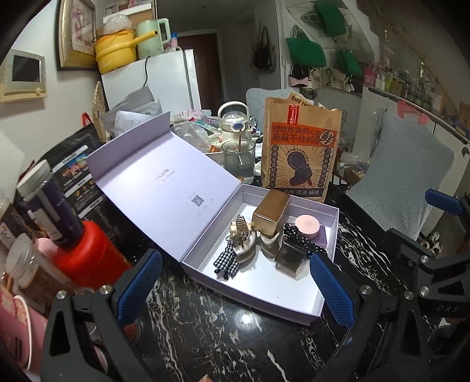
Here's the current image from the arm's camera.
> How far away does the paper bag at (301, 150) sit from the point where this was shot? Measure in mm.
334 millimeters
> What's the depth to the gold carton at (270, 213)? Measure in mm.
304 millimeters
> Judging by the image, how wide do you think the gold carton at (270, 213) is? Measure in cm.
4.5 centimeters
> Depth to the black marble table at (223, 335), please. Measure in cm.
21.9 centimeters
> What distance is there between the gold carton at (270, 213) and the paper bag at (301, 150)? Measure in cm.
14.5 centimeters
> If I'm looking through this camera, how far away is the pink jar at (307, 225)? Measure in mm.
320 millimeters
